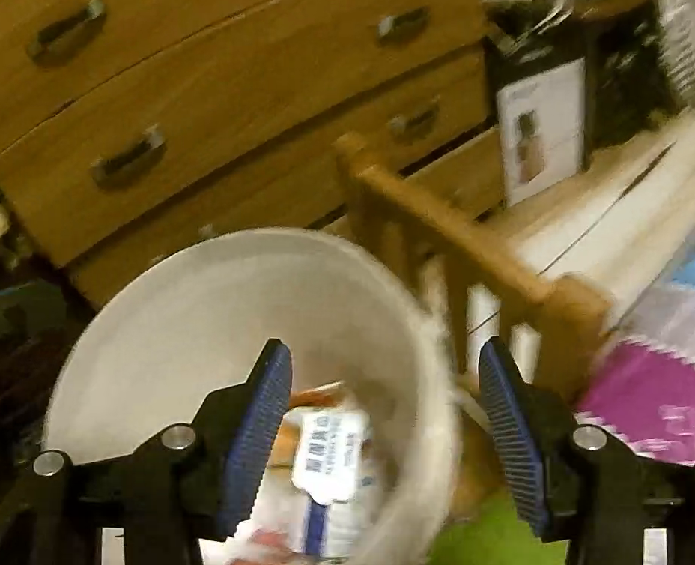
Please report the distance between the lens and the spot at pixel (x=568, y=316).
I'd estimate 21.3 cm.

I need to know: is the wrapper pack at pixel (x=329, y=458) over 60 cm from the camera? Yes or no?
No.

What distance separates the spot at pixel (x=111, y=215) from the camera?
Looks like 55.3 cm.

